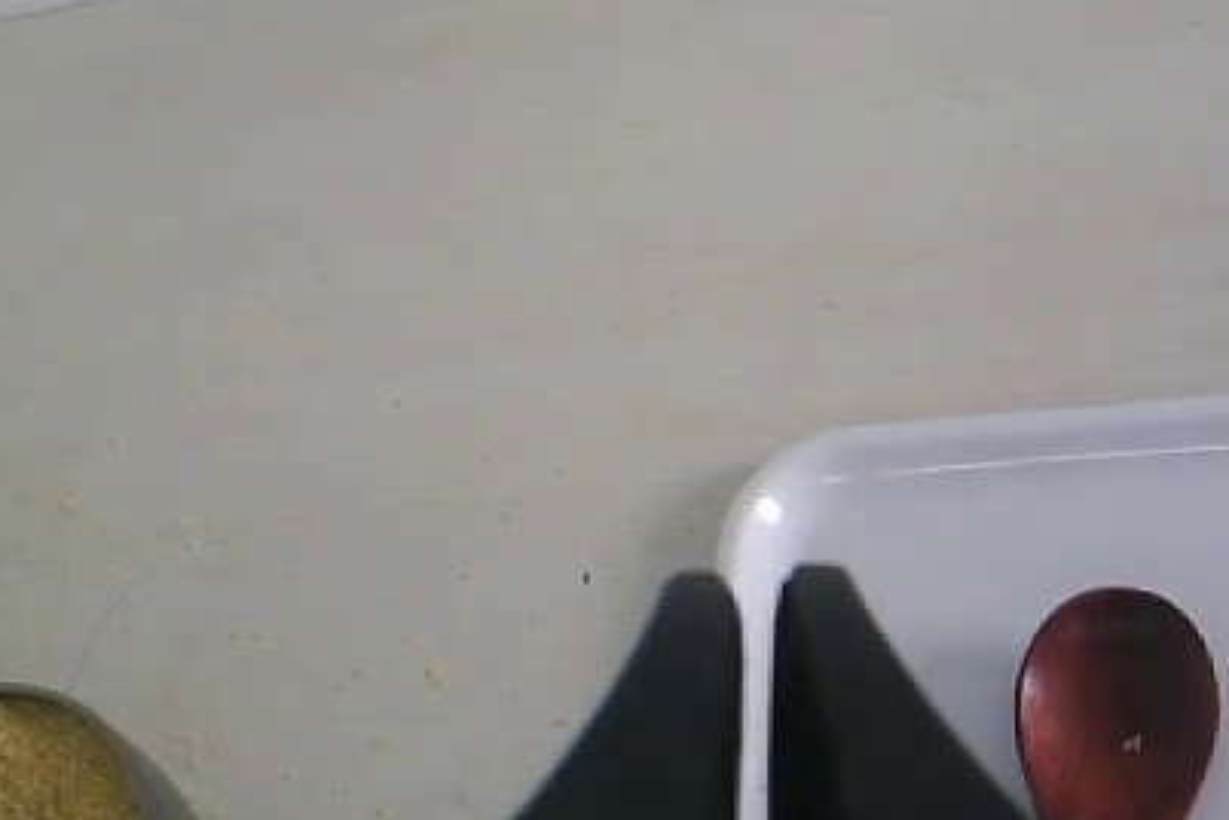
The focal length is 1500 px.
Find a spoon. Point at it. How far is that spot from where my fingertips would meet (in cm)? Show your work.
Where the fingertips would meet: pixel (756, 680), depth ≈ 12.0 cm
Spoon: pixel (1120, 723), depth ≈ 31.3 cm
Ahead = object depth - fingertip depth = 31.3 - 12.0 = 19.3 cm
Right of the fingertips ≈ 7.4 cm
Down from the fingertips ≈ 6.0 cm
Distance = √(ahead² + right² + down²) = √(19.3² + 7.4² + 6.0²) = 21.5 cm
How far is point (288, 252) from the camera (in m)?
0.532
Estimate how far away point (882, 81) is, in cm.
50.3
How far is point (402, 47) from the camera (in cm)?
60.2
